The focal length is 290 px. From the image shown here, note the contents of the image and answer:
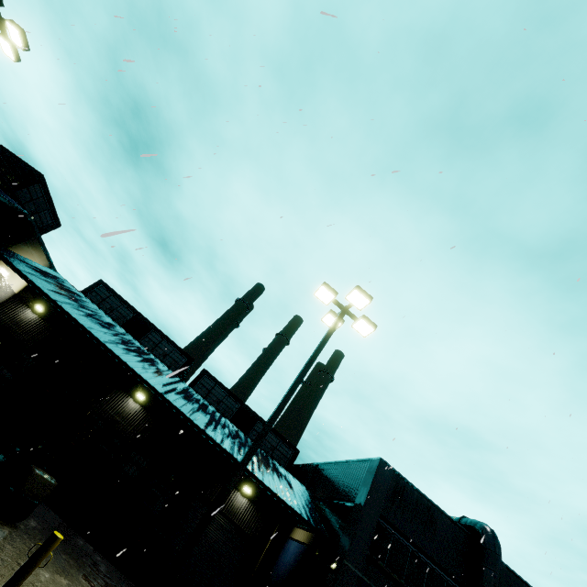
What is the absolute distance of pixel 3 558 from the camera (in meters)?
6.59

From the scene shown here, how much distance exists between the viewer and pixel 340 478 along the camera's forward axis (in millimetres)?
18875

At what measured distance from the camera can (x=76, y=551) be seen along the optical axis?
32.7ft

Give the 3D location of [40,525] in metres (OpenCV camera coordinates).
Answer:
(-8.28, 7.59, 9.62)

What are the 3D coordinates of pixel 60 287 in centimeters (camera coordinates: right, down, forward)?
(-1476, -38, 1856)

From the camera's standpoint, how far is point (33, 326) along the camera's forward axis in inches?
770

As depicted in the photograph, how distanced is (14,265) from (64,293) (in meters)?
3.24

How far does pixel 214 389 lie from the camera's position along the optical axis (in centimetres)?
2505

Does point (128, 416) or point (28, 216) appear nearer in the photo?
point (28, 216)

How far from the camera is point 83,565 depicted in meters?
9.42

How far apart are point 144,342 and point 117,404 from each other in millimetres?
6433

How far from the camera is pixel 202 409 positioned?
61.0 ft

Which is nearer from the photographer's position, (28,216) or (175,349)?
(28,216)

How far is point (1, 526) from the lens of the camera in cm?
767

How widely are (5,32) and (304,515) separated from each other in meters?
24.8

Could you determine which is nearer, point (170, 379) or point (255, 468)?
point (255, 468)

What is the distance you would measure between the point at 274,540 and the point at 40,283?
2083cm

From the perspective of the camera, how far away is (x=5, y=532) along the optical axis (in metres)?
7.61

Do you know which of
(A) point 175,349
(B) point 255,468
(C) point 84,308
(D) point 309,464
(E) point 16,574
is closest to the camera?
(E) point 16,574

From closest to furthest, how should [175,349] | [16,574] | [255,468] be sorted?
[16,574]
[255,468]
[175,349]

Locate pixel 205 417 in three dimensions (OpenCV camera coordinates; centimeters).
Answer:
(-523, 742, 1753)

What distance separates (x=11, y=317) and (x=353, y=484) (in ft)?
79.4

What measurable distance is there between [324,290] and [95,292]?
23415 millimetres
